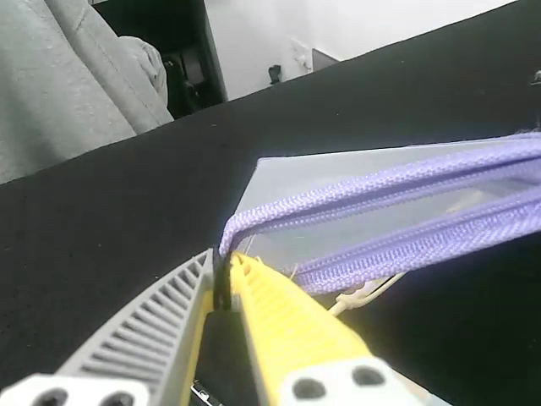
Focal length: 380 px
Distance of the point at (x=199, y=167) from the lens in centimeters? Round it. Spell it out.
thirty-seven centimetres
How much distance separates the camera from the point at (x=361, y=320) in centimeters? Round it. Spell it out.
twenty-three centimetres
Depth order question: does the point at (x=44, y=299) come after the point at (x=275, y=221) going away from the camera? True or false?
true
I want to know how far the point at (x=247, y=101) is from the camera. (in centimeters) Round it. Spell it out.
forty-four centimetres
Which is nearest the camera out of the point at (x=265, y=334) and the point at (x=73, y=173)?
the point at (x=265, y=334)
